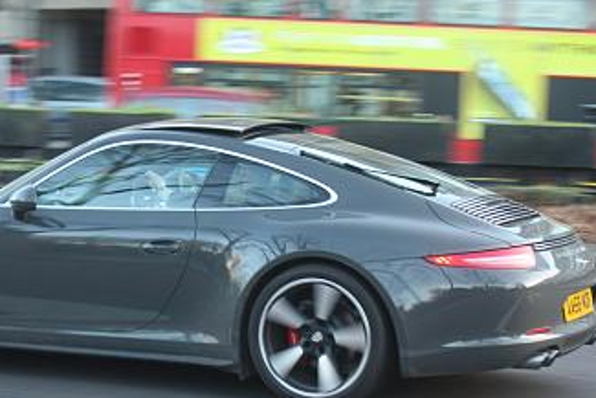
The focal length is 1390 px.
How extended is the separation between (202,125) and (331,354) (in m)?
1.37

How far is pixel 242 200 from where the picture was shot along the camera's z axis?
6.50 meters

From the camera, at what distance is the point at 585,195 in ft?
48.2

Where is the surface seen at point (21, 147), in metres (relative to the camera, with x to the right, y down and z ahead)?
(-3.28, -0.61, 16.38)

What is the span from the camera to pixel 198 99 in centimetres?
1974

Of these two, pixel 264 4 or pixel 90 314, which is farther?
pixel 264 4

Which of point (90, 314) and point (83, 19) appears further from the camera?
point (83, 19)

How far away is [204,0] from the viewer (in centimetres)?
2010

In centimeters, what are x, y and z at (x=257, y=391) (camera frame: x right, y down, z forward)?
(-19, 93, 667)

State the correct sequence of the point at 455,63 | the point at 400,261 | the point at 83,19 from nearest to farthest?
the point at 400,261 → the point at 455,63 → the point at 83,19

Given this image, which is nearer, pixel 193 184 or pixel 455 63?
pixel 193 184

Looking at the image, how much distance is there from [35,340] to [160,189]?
0.96 m

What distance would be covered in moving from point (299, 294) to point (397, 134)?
927 centimetres

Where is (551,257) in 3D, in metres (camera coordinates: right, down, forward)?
(1.13, 0.27, 6.34)

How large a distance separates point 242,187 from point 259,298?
1.81ft

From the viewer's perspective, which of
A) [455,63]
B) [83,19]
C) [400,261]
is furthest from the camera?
[83,19]

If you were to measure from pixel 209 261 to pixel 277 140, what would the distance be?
0.79 metres

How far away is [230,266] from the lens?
633 centimetres

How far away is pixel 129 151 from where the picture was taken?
675 centimetres

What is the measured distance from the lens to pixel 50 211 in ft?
22.0

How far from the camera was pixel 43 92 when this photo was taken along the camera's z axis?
22.4 metres

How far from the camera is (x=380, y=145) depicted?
15375mm

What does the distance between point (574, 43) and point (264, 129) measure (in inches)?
512
